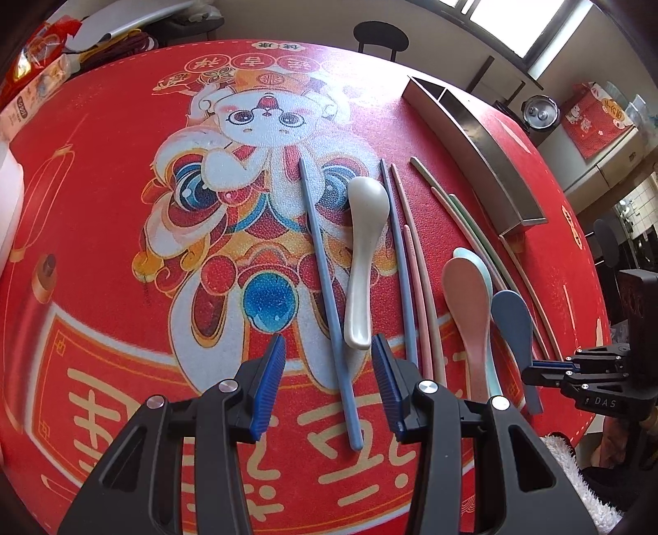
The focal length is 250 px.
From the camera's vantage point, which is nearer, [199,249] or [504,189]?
[199,249]

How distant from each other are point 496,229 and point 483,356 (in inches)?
6.38

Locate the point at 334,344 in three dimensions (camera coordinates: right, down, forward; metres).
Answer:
(0.005, 0.044, 0.154)

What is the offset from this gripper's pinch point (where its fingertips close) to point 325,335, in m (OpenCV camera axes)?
(0.000, 0.004, 0.026)

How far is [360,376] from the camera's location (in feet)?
0.50

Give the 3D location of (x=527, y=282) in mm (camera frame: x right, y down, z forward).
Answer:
(231, 9, 225)

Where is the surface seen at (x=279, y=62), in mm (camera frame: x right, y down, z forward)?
(-74, -325, 285)

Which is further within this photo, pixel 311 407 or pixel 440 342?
pixel 440 342

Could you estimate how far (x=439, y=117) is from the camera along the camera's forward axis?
27.0cm

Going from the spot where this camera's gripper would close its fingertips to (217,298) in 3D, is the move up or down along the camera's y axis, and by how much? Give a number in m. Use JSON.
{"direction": "up", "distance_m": 0.019}

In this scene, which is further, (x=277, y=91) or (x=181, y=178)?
(x=277, y=91)

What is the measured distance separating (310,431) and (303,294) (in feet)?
0.29

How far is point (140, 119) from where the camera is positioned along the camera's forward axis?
0.19 metres

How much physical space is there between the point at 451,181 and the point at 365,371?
229mm

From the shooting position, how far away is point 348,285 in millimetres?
173

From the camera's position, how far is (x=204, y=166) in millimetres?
182

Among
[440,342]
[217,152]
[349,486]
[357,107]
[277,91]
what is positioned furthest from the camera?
[357,107]

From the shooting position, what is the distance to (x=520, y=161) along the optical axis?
373 millimetres

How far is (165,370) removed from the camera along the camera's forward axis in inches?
4.83

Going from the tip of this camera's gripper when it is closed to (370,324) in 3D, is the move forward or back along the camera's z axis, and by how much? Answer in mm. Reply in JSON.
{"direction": "forward", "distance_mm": 36}

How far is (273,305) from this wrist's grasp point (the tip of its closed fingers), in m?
0.04

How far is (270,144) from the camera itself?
0.21 meters

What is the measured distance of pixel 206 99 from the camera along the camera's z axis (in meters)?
0.22

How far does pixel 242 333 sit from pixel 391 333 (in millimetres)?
98

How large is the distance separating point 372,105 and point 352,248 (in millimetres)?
230

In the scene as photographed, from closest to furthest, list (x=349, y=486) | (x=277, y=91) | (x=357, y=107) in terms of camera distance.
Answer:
(x=349, y=486)
(x=277, y=91)
(x=357, y=107)

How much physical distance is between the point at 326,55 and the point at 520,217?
41.3cm
